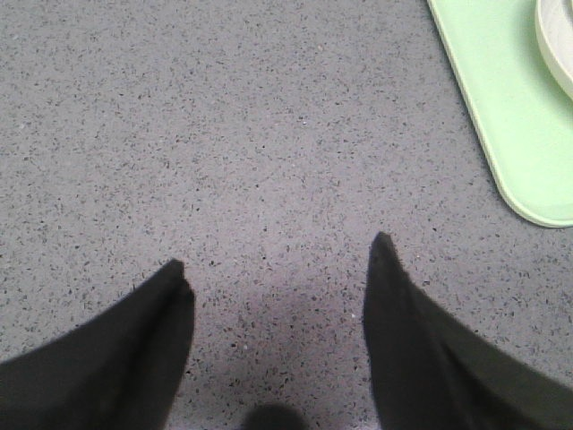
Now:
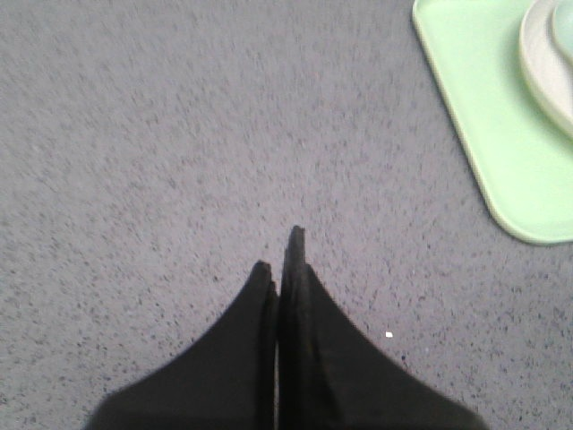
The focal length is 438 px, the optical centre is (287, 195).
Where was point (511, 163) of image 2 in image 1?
[523, 141]
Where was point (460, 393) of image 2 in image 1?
hidden
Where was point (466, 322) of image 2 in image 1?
[472, 308]
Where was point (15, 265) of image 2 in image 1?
[3, 249]
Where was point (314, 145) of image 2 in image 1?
[316, 122]
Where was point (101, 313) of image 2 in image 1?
[93, 300]
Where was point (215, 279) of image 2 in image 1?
[211, 263]
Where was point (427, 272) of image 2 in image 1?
[432, 256]
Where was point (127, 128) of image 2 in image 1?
[118, 104]
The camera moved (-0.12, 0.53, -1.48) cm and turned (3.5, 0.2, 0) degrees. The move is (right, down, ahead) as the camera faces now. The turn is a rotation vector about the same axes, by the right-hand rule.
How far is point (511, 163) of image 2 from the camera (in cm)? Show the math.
Match in image 1: (523, 141)
Lens distortion: small
Corrected for the turn = (523, 141) rotated by (-3.5, -0.2, 0) degrees = (520, 168)
Disparity in x = 520 - 511 = 9 px, too small to triangulate
Estimated depth: about 34.6 cm
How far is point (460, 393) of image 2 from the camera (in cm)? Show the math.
Match in image 1: hidden, so can't triangulate
Estimated depth: about 26.0 cm
